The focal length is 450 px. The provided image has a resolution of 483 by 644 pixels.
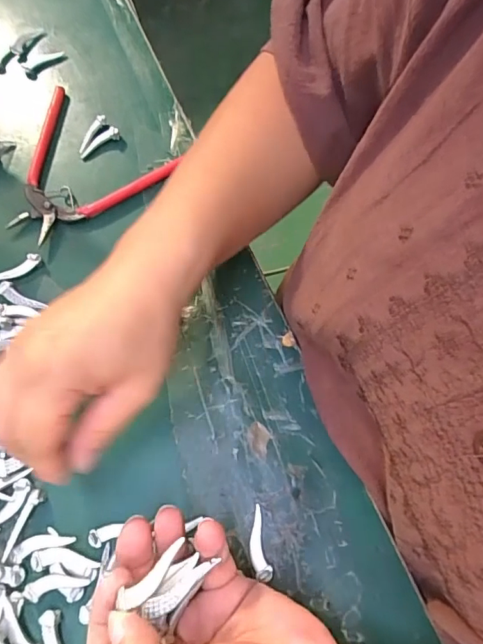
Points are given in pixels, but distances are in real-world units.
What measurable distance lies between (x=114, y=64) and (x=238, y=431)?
337mm

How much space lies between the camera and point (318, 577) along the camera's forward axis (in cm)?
25.8

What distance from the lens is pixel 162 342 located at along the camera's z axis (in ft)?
0.740

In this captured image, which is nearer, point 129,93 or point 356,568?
point 356,568

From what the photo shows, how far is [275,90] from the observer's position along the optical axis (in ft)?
0.908

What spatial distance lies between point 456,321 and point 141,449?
7.89 inches

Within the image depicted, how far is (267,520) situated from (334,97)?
25.3cm

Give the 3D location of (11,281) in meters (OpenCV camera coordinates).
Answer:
(-0.162, -0.029, 0.328)

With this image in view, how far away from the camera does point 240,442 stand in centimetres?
28.5

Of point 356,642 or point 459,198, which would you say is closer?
point 459,198

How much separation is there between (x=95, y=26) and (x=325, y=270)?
34.6cm

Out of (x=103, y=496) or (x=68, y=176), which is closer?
(x=103, y=496)

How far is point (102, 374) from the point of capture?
213mm

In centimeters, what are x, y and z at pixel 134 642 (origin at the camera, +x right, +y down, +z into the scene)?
(-4.3, 12.8, 18.5)

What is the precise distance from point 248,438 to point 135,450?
0.071m

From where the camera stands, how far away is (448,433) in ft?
0.607

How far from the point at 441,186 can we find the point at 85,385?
0.177 m

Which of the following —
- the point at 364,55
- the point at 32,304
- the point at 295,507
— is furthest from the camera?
the point at 32,304

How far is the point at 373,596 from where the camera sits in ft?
0.835

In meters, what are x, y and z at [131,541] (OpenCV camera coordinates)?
(-0.051, 0.101, 0.214)

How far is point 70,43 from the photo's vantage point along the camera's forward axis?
1.353ft

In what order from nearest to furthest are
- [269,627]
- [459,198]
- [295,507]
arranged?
1. [459,198]
2. [269,627]
3. [295,507]

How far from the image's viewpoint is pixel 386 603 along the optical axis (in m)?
0.255
